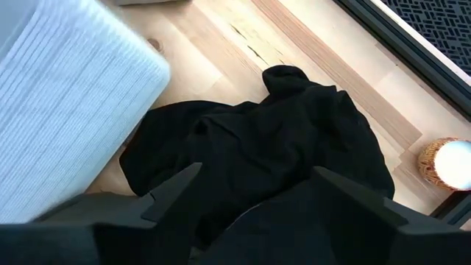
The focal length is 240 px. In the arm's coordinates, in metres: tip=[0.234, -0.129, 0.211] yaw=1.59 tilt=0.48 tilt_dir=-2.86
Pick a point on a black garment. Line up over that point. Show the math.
Black garment: pixel (272, 140)
Spot straight below the gripper: (264, 166)
Offset right in the image: about 0.008 m
Offset up in the image: about 0.026 m
Image right, in the arm's axes = (cos(yaw), sin(yaw)) = (cos(1.59), sin(1.59)) = (-0.019, 1.000)
Image up, in the arm's axes = (-sin(yaw), cos(yaw)) = (-1.000, -0.019)
Move = offset right * image right + offset up * image up = 0.008 * (-0.019, 1.000) + 0.026 * (-1.000, -0.019) = (-0.026, 0.008) m
Goal = tip + move = (0.234, -0.129) + (-0.026, 0.008) = (0.208, -0.121) m
Length of the move = sqrt((-0.026)^2 + 0.008^2) = 0.027 m
Lined up to begin with (within 0.02 m)? 0.027 >= 0.02, so no
